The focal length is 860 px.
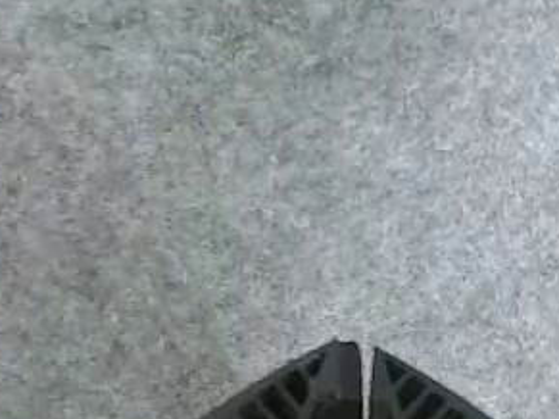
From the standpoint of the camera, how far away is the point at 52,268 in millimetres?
260

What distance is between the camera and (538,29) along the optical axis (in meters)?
0.28

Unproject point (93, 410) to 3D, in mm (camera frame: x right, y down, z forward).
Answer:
(-52, 57, 259)

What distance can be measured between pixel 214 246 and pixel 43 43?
7.5 cm

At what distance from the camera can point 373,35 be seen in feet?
0.89

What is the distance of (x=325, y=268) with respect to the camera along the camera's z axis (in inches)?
10.49

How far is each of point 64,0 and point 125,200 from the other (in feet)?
0.19

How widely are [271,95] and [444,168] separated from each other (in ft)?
0.19

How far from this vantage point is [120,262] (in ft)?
0.86

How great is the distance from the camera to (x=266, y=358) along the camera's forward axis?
0.26 m

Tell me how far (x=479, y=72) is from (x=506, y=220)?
49mm

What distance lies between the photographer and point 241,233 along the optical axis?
0.26 metres

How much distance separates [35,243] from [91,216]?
17mm

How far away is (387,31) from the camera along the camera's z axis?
10.69 inches

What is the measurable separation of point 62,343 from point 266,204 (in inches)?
2.73

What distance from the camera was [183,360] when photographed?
0.860 feet

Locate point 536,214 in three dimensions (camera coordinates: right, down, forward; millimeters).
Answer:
(84, 1, 275)

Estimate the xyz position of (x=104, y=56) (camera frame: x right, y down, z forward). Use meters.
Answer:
(-0.049, -0.044, 0.263)
